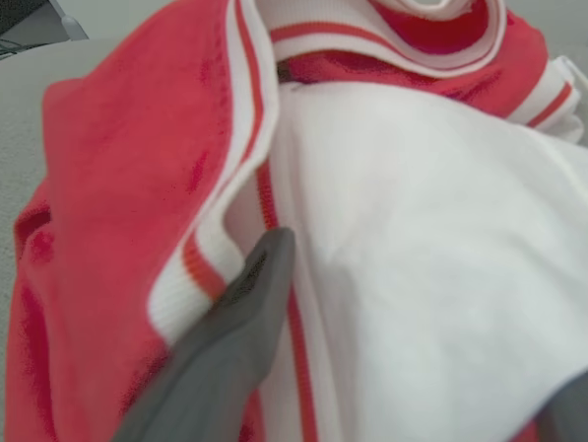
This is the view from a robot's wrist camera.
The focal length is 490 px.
Measured from the camera, the spot at pixel (239,162) is 10.2 cm away.
In camera coordinates, the spot at pixel (92,19) has a depth of 98.3 cm.
The spot at pixel (474,51) has a depth from the camera of 12.9 cm.
Between the spot at pixel (575,401) and the spot at pixel (241,46), the nearer to the camera turns out to be the spot at pixel (575,401).
